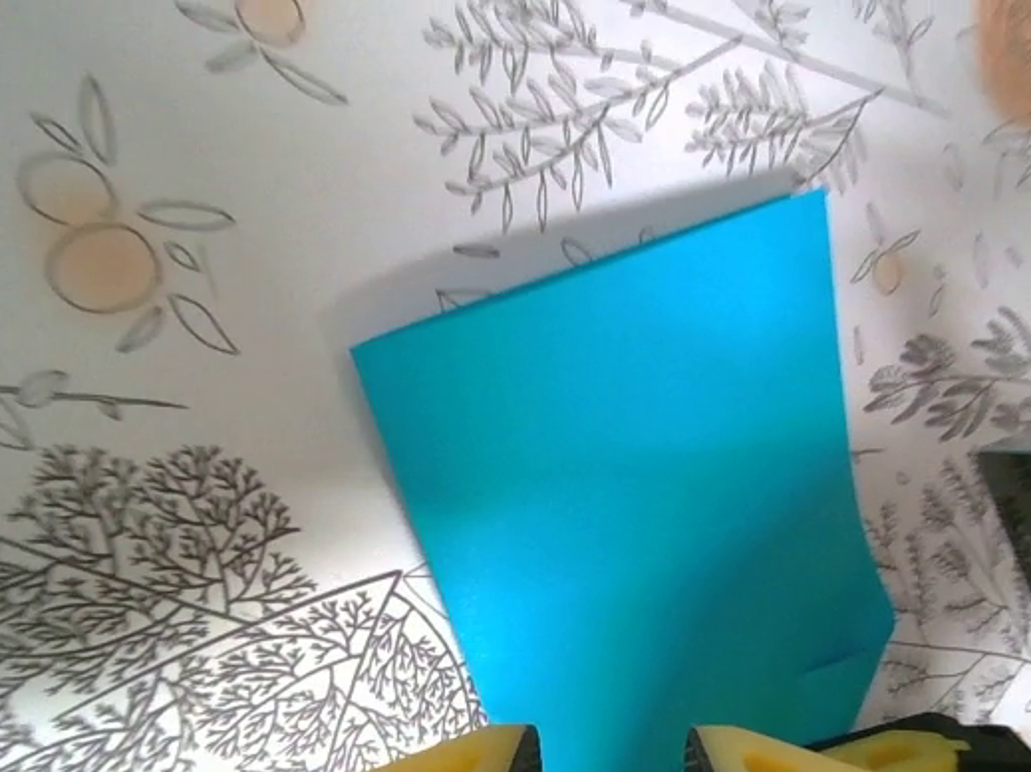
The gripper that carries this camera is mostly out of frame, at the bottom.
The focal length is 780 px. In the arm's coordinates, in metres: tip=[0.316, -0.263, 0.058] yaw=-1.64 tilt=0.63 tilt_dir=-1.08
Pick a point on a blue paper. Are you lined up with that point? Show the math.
Blue paper: at (616, 435)
Going straight down, the gripper lands at: (467, 647)
Gap right in the picture ≈ 0.031 m
Gap up in the picture ≈ 0.035 m
Picture right, in the arm's axes = (cos(yaw), sin(yaw)) = (cos(-1.64), sin(-1.64)) = (-0.069, -0.998)
Picture up, in the arm's axes = (-sin(yaw), cos(yaw)) = (0.998, -0.069)
Move = gap right * picture right + gap up * picture up = 0.031 * (-0.069, -0.998) + 0.035 * (0.998, -0.069) = (0.033, -0.033) m
Goal = tip + move = (0.316, -0.263) + (0.033, -0.033) = (0.349, -0.296) m
Length of the move = sqrt(0.033^2 + (-0.033)^2) = 0.047 m
Lined up (within 0.02 m)? 0.047 >= 0.02, so no
